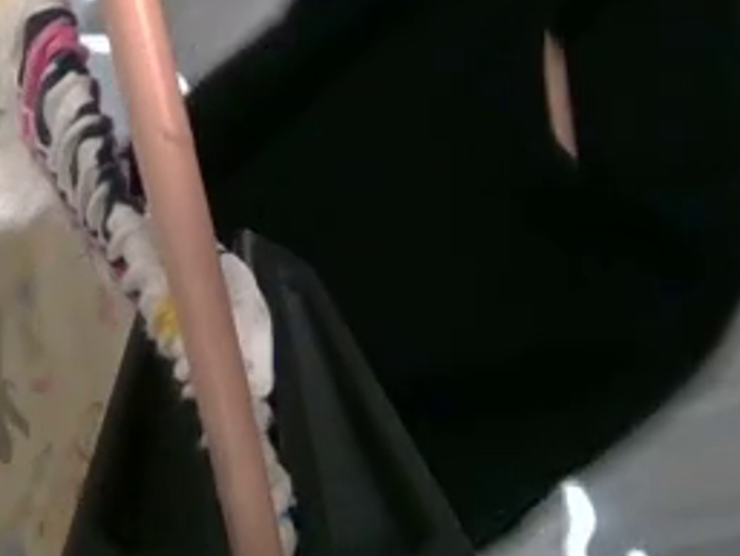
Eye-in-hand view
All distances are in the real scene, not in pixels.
what is distance between point 643,548 and point 695,540
=> ~0.10 m
Would you say point 695,540 sits under 4 m away from the camera?
=> yes
Quick one: depth of point 643,548?
=> ~1.77 m
Point 197,27 is how far from the camera?
=> ~1.42 m
Estimate the camera's range to point 698,485.
=> ~1.62 m
Find the distance between point 712,419 and point 197,27.
=> ~0.97 m
depth of point 712,419
=> ~1.53 m
